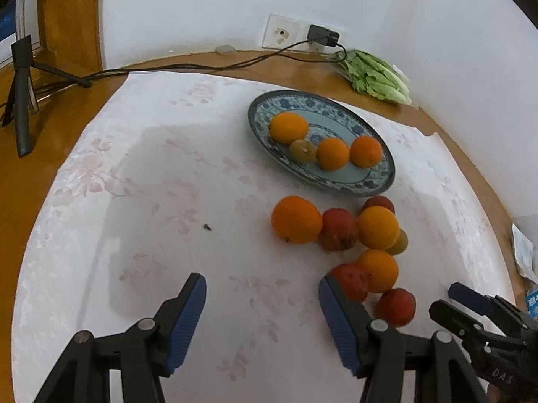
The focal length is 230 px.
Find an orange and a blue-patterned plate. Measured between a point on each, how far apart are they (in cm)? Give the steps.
Orange: pixel (294, 218), depth ≈ 14.9 cm
Blue-patterned plate: pixel (327, 118), depth ≈ 27.8 cm
Difference across the image ≈ 14.5 cm
Depth difference = 27.8 - 14.9 = 12.9 cm
Distance = sqrt(difference across the image^2 + depth difference^2) = sqrt(14.5^2 + 12.9^2) = 19.4 cm
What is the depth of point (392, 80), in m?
0.398
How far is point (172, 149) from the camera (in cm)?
19.3
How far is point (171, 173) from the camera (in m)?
0.179
